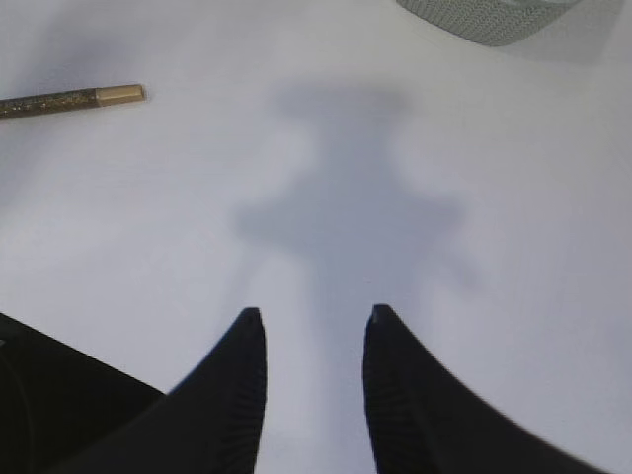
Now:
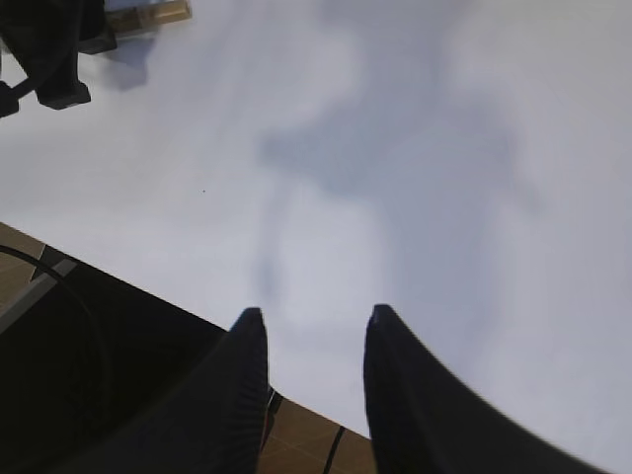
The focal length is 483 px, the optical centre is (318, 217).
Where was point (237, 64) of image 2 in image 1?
[186, 141]
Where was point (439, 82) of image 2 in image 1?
[364, 161]
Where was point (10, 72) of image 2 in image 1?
out of view
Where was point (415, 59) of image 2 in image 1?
[342, 142]
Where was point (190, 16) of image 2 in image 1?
[144, 98]
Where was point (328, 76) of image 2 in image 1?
[267, 153]
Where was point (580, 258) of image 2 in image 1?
[489, 315]
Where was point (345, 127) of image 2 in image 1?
[282, 198]
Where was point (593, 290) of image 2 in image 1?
[502, 345]
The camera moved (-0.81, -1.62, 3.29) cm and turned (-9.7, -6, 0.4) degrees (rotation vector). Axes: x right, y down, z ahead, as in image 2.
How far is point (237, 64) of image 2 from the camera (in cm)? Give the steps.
In image 1: (186, 141)
Lens distortion: small
Without the rotation = (186, 141) rotated by (9.7, 6, -0.4) degrees = (234, 58)
Shift in y = 58 - 64 = -6 px, too small to triangulate
Depth by eye ~ 33.7 cm
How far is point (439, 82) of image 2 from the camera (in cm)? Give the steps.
In image 1: (364, 161)
Lens distortion: small
Without the rotation = (364, 161) rotated by (9.7, 6, -0.4) degrees = (418, 73)
Shift in x = 418 - 439 = -21 px
Pixels from centre = 418 - 318 = 100 px
Depth = (focal length * move right - pixels from centre * move ahead) / shift = (483 * (-0.81) - 100 * 3.29) / (-21) = (-391.23 - 329) / (-21) = -720.23 / (-21) = 34.3 cm
